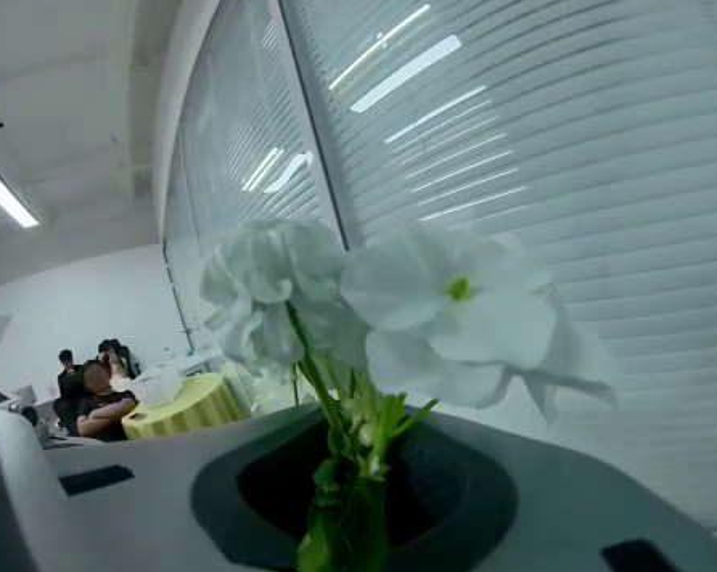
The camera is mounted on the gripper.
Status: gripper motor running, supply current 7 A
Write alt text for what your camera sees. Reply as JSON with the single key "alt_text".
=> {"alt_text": "Close-up of white flowers with green stems in front of large panes with blinds, with people near a yellow-covered table in the background."}
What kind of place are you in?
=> I am in a bright indoor room that looks like an office or workspace, next to large panes with blinds.
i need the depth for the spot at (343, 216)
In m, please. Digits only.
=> 0.40
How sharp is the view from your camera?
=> Rather soft and slightly hazy
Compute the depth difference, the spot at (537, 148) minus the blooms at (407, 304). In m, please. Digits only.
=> 0.11
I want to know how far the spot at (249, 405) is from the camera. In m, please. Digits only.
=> 1.31
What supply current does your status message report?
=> The status message reports a supply current of 7 A.
